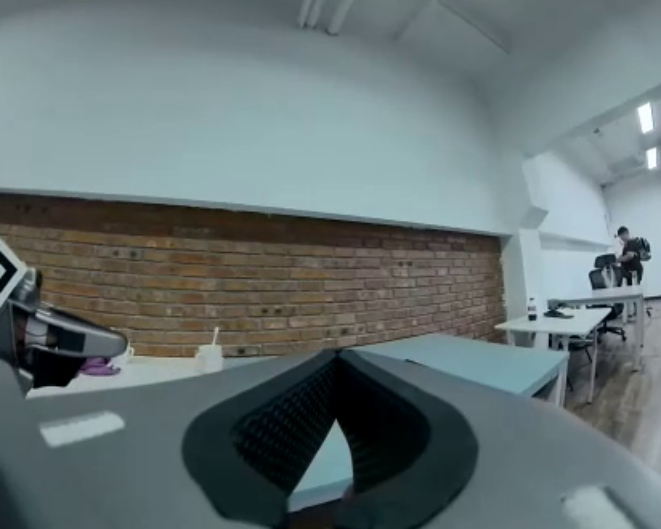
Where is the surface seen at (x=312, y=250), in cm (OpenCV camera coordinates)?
(-9.0, -6.5, 118.2)

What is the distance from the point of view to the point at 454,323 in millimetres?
1465

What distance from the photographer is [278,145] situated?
1034 mm

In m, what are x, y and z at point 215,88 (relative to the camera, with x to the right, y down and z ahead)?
(-0.571, -0.838, 0.942)

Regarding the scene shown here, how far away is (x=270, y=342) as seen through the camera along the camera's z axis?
1074 millimetres

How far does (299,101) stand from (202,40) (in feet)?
2.231

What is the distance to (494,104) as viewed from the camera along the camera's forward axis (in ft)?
5.292

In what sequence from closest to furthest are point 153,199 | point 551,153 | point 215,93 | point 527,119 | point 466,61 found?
point 153,199 < point 215,93 < point 527,119 < point 466,61 < point 551,153

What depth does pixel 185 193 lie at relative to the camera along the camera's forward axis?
2.896ft

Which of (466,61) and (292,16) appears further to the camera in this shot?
(466,61)

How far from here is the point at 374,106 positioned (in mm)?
1253

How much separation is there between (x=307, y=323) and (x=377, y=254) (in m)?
0.524

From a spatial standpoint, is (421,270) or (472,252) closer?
(421,270)

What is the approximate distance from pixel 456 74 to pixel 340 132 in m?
1.551

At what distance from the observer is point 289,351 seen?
3.608 ft

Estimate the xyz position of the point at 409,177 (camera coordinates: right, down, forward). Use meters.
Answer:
(0.454, -0.493, 1.284)

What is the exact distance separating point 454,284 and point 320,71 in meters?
1.573

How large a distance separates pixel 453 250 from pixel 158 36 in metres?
2.237

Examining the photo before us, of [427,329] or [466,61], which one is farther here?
[466,61]

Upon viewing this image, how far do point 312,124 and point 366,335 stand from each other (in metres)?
1.122

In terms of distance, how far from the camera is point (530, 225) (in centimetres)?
158.1

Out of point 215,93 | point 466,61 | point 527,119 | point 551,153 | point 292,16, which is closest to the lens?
point 215,93

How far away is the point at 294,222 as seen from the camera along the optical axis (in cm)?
116.3
